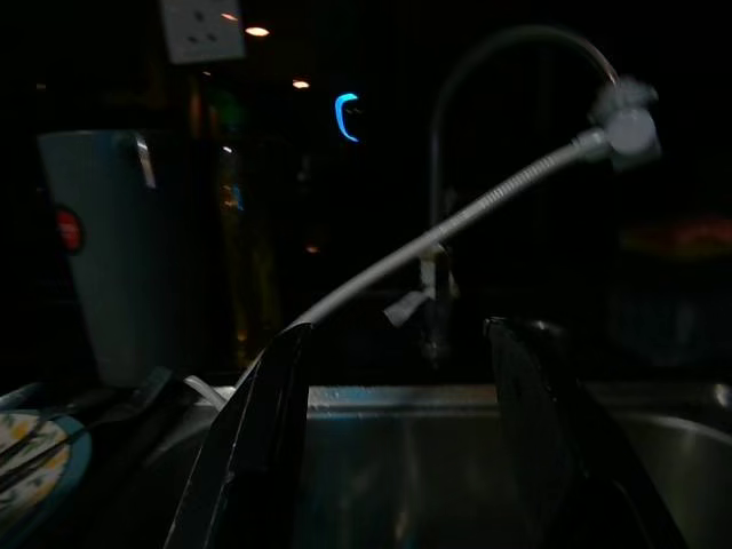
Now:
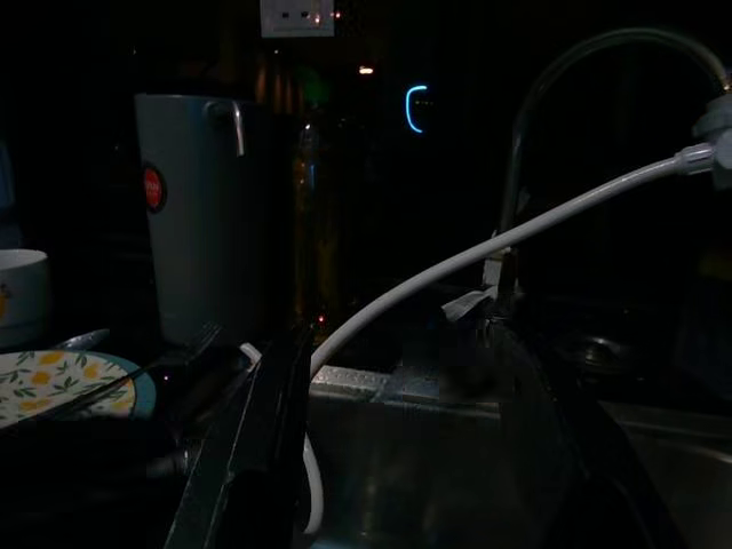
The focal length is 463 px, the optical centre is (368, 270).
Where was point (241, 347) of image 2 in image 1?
[186, 380]
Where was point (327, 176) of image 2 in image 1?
[254, 197]
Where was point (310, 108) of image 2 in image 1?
[229, 131]
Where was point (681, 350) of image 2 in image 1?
[613, 323]
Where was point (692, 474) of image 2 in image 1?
[635, 439]
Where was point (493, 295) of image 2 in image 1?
[432, 295]
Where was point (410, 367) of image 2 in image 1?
[357, 377]
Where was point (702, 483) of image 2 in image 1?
[644, 445]
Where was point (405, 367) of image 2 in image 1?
[353, 377]
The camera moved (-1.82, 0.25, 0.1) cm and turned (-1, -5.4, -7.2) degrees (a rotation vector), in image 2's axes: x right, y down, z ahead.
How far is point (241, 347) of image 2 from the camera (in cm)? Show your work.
In image 1: (186, 380)
Lens distortion: small
Without the rotation = (186, 380) rotated by (1, 5.4, 7.2) degrees = (224, 348)
Parallax in x = 224 − 241 = -17 px
Pixels from centre = 224 − 368 = -144 px
Depth = (focal length × move right − pixels from centre × move ahead) / parallax = (463 × (-1.82) − (-144) × 0.1) / (-17) = (-842.66 − (-14.4)) / (-17) = -828.26 / (-17) = 48.7 cm
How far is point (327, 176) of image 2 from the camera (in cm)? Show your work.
In image 1: (254, 197)
Lens distortion: small
Without the rotation = (254, 197) rotated by (1, 5.4, 7.2) degrees = (309, 179)
Parallax in x = 309 − 327 = -18 px
Pixels from centre = 309 − 368 = -59 px
Depth = (focal length × move right − pixels from centre × move ahead) / parallax = (463 × (-1.82) − (-59) × 0.1) / (-18) = (-842.66 − (-5.9)) / (-18) = -836.76 / (-18) = 46.5 cm
